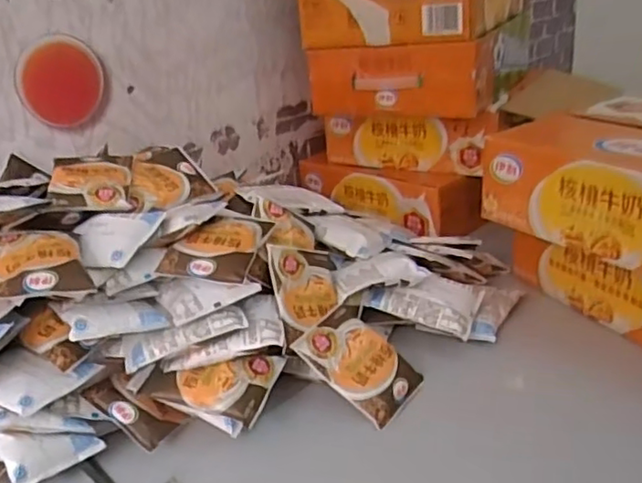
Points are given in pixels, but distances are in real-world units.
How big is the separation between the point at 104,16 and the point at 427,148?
0.537 m

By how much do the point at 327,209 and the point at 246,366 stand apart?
288 millimetres

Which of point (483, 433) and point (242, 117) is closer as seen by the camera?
point (483, 433)

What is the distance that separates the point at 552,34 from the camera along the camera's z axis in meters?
1.761

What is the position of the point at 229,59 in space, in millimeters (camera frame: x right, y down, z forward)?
(-149, -295, 1020)

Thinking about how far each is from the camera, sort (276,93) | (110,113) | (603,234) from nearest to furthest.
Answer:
(603,234), (110,113), (276,93)

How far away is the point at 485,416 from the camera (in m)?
0.660

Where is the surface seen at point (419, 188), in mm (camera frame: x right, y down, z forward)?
(156, -83, 1015)

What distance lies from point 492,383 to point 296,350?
0.221 meters

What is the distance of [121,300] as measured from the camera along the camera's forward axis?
0.656 metres

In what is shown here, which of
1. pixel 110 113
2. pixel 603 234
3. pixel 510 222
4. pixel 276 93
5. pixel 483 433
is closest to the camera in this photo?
pixel 483 433

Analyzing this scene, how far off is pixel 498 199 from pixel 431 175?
0.265m

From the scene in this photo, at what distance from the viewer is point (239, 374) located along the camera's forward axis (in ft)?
2.139

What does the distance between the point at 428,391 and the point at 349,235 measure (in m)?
0.231

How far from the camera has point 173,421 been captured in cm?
67.6

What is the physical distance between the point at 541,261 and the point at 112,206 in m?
0.559

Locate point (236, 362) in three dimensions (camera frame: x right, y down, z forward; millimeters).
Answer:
(-90, 128, 660)

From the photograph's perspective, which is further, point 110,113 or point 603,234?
point 110,113

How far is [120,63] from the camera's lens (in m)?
0.896

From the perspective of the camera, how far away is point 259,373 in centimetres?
66.5

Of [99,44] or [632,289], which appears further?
[99,44]

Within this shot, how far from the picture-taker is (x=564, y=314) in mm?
819

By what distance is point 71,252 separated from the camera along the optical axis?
0.626 metres
